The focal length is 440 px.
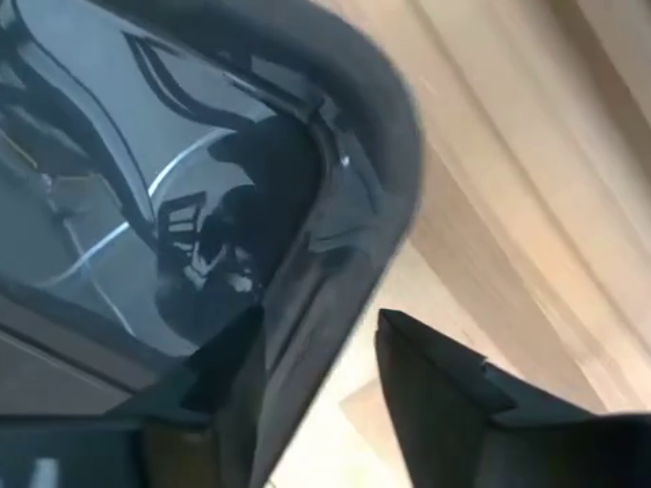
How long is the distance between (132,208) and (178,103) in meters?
0.047

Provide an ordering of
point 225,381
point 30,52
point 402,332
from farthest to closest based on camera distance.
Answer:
point 30,52 → point 402,332 → point 225,381

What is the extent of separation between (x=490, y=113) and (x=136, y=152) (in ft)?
0.480

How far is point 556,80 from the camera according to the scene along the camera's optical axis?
0.173m

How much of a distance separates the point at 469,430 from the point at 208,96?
0.154 m

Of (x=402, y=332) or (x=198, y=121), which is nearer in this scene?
(x=402, y=332)

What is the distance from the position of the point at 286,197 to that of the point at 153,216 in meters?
0.057

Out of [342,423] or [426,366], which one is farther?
[342,423]

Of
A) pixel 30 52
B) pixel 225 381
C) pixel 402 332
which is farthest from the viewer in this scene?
pixel 30 52

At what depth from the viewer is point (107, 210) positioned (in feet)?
0.588

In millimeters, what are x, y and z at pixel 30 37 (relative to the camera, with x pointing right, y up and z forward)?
(-116, 81, 162)

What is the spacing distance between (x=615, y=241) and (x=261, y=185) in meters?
0.144

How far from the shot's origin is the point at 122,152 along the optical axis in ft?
0.575

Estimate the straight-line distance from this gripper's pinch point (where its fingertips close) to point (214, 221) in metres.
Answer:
0.090

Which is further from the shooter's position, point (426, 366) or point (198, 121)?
point (198, 121)

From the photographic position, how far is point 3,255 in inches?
7.08

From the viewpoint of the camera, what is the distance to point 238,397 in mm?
66

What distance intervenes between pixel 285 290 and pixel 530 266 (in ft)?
0.353

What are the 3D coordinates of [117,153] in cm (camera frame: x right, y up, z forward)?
(-8.6, 3.7, 17.5)

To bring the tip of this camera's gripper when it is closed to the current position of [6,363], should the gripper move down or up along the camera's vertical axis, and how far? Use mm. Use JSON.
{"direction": "down", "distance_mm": 36}

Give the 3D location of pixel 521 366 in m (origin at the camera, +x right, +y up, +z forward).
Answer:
(0.091, -0.058, 0.215)

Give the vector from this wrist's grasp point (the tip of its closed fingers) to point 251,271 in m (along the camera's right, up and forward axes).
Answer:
(-0.032, 0.007, 0.074)

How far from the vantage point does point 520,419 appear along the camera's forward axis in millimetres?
59

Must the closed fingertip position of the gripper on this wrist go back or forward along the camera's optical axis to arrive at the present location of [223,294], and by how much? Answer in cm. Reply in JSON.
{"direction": "forward", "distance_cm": 7.5}

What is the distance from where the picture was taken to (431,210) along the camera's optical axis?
19.7 centimetres

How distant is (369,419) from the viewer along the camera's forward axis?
0.202 m

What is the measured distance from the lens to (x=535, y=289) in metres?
0.202
